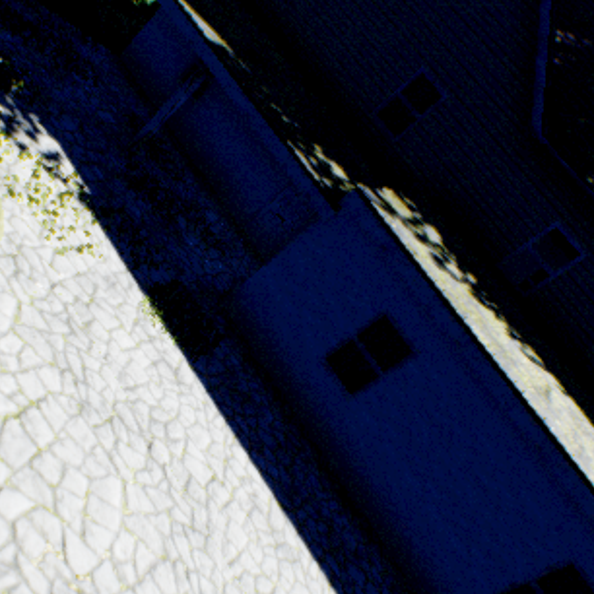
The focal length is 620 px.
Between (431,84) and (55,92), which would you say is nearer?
(55,92)

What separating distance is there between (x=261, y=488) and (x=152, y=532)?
2.82m

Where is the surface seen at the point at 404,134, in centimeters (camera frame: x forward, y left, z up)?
(1676, -254, 397)

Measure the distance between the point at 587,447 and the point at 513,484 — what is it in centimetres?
158

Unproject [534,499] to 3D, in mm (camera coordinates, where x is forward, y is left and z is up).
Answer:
(10637, -3808, -3391)

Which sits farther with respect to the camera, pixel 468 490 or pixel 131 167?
pixel 131 167

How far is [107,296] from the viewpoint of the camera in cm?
892

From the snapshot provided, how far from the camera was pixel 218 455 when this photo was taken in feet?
27.9

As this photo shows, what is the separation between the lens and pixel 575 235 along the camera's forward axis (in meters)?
15.4

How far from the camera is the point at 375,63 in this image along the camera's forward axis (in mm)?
17111

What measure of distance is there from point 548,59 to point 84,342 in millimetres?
12584

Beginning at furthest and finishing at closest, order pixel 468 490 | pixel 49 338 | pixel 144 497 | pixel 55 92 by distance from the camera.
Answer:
pixel 55 92 > pixel 468 490 > pixel 49 338 > pixel 144 497

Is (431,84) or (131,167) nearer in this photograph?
(131,167)

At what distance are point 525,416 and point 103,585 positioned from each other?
7.71 meters

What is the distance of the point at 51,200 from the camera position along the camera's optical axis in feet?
30.7

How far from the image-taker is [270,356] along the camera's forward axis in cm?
1224

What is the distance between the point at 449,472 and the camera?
36.3ft

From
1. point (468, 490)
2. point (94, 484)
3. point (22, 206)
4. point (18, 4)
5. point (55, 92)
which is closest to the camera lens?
point (94, 484)

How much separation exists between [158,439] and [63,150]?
20.6 ft

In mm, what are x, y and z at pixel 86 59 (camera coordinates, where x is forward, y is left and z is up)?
(16400, 5646, 6199)

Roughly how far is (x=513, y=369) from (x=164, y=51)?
1407 centimetres

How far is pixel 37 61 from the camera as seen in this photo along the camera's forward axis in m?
13.2

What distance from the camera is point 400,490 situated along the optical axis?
37.1 feet
